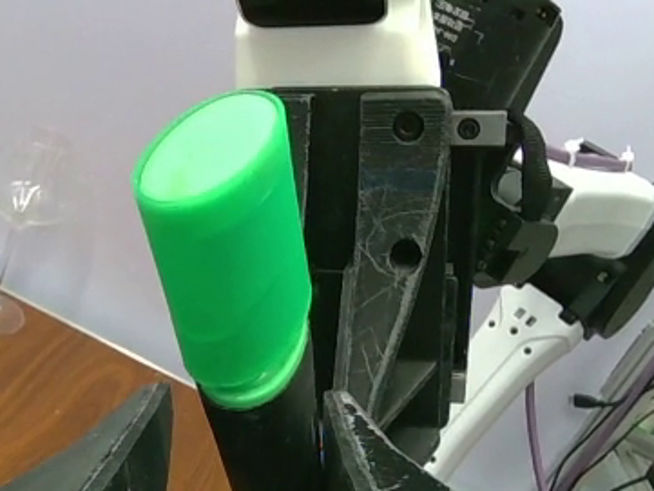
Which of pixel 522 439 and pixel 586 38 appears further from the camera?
pixel 522 439

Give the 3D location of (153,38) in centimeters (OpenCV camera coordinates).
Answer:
(-19.0, -22.4, 77.1)

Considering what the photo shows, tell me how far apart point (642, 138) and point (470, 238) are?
60.4cm

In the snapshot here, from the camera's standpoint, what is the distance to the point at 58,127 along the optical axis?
32.07 inches

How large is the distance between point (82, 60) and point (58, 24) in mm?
46

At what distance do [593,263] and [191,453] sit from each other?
1.419 ft

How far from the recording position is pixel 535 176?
33.6 centimetres

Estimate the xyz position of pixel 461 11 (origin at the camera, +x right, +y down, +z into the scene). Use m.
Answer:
(0.047, -0.081, 0.255)

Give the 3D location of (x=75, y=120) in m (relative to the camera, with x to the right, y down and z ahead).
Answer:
(-0.292, -0.144, 0.810)

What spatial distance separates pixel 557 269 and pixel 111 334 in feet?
1.901

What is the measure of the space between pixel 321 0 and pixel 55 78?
691mm

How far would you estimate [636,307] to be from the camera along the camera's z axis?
536 millimetres

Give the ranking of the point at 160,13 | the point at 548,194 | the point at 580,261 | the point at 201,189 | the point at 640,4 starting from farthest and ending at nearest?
the point at 160,13, the point at 640,4, the point at 580,261, the point at 548,194, the point at 201,189

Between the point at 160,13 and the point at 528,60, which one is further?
the point at 160,13

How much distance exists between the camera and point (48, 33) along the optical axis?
783mm

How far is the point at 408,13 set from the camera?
0.197 metres

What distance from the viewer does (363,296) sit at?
0.567 ft

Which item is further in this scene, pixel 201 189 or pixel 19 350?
pixel 19 350

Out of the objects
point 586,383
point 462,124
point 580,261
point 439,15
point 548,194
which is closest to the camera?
point 462,124

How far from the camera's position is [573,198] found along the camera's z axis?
43.1cm

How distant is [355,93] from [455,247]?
0.183ft

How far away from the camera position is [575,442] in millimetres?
826

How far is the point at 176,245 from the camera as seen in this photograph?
0.285 feet
